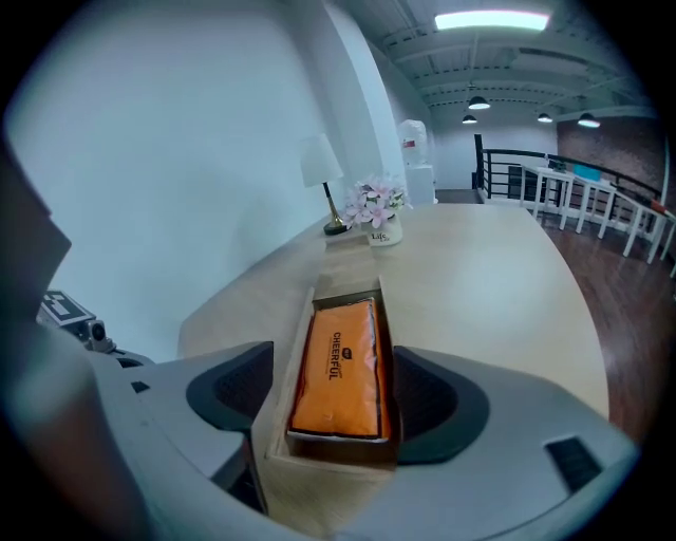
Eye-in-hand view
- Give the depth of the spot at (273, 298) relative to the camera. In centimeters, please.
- 41.3 cm, roughly.
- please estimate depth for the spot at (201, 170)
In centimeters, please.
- 42.4 cm, roughly.
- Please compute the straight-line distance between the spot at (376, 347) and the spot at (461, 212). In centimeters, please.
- Roughly 60.9 cm in a straight line.
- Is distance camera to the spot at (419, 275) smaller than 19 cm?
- nope
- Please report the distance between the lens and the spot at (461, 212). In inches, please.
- Around 19.2 in.
